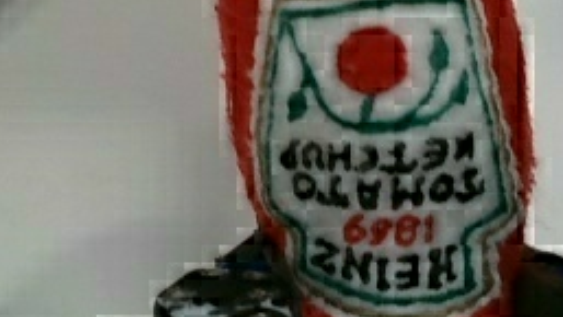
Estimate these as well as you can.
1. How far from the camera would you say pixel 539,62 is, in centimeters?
Approx. 25.5 centimeters
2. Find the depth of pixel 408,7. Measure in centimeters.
Approx. 12.9 centimeters
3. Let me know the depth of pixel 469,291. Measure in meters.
Approx. 0.142 meters
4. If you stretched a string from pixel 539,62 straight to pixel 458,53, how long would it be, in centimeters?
Approx. 13.9 centimeters
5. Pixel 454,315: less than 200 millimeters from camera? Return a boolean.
True
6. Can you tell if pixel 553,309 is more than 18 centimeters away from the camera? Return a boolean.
False
